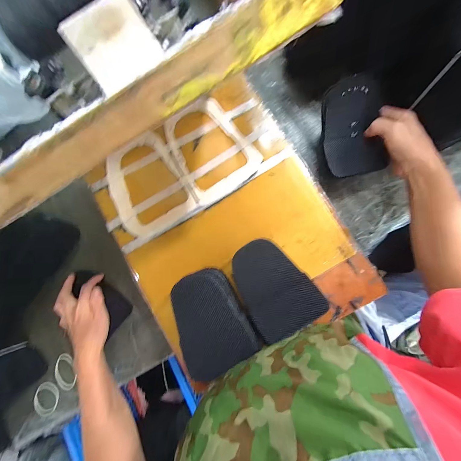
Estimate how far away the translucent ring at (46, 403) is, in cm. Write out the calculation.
Edges: (45, 381), (45, 416)
Physical span ≈ 7.1 cm
Span in the image = 416 - 381 = 35 px
Focal length ≈ 210 px
Depth = focal length * physical span / span in the image = 210 * 7.1 / 35 = 42.6 cm
